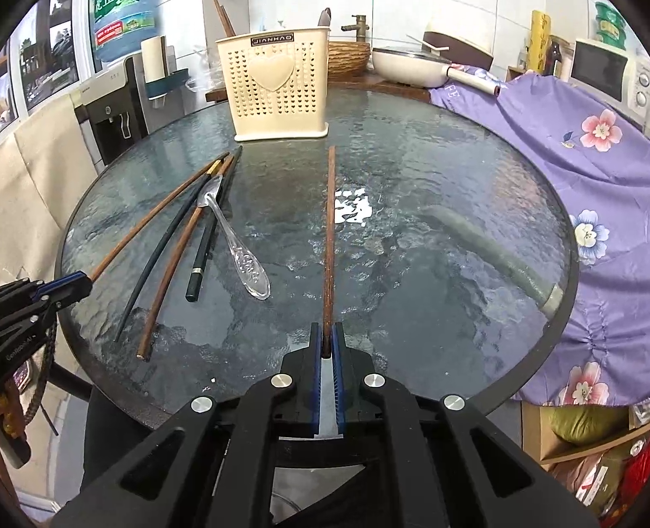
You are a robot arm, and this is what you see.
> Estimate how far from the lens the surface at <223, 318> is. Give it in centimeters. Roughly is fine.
It's roughly 14 cm from the lens.
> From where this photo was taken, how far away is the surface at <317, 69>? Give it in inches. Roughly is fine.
Estimated at 10 in.
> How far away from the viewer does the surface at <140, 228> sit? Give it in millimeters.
205 mm or so.
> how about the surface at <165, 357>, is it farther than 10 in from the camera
no
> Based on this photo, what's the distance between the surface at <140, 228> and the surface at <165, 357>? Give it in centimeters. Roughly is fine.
My estimate is 15 cm.
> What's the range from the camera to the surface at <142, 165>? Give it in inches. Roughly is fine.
Roughly 12 in from the viewpoint.
